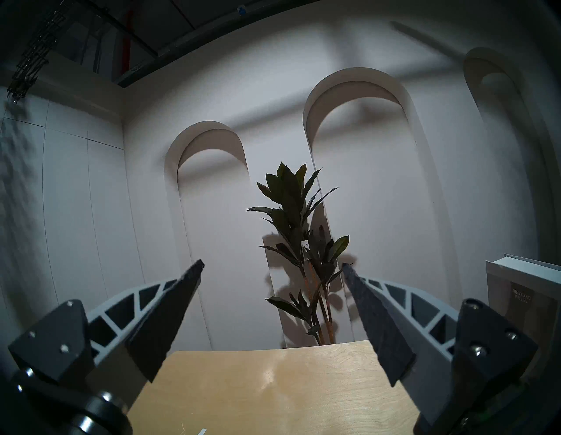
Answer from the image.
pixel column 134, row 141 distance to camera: 193 cm
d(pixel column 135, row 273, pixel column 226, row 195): 108 cm
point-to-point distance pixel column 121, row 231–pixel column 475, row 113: 295 cm
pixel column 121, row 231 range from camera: 174 cm
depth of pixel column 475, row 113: 121 cm
